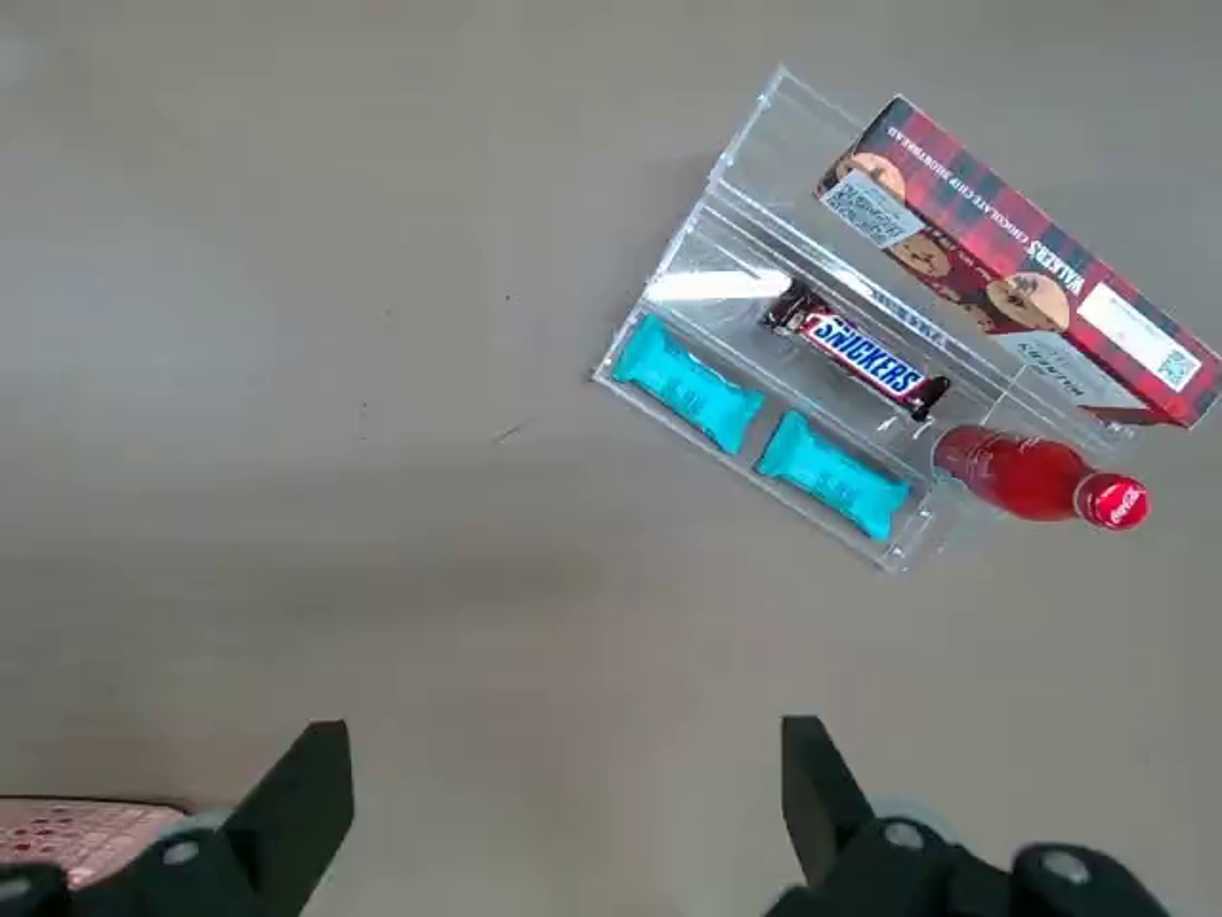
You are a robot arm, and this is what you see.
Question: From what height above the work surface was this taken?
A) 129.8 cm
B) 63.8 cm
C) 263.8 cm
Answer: B

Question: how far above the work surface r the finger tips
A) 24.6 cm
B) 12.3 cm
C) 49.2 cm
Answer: C

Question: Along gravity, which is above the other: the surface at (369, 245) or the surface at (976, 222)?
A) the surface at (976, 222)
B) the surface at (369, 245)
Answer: A

